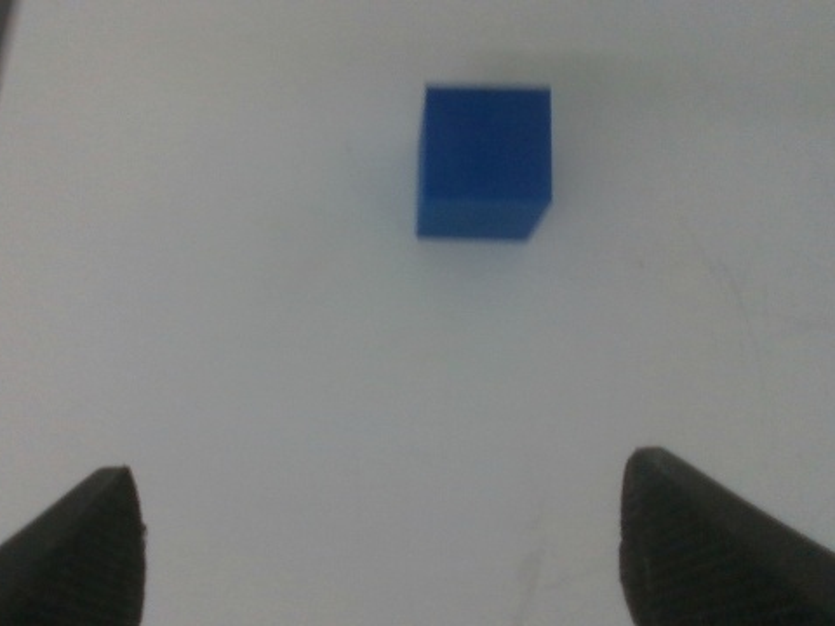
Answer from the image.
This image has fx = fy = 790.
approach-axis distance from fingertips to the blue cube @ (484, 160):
0.200 meters.
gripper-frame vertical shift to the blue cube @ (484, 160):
Up: 0.014 meters.
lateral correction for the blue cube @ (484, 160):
Right.
